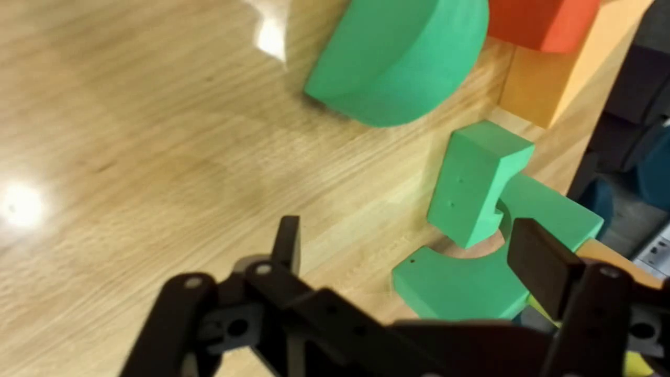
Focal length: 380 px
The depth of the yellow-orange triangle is 9.2in.
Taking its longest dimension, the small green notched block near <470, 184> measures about 3.2in.
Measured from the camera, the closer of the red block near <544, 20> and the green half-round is the green half-round.
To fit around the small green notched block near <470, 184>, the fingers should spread 1.6in.
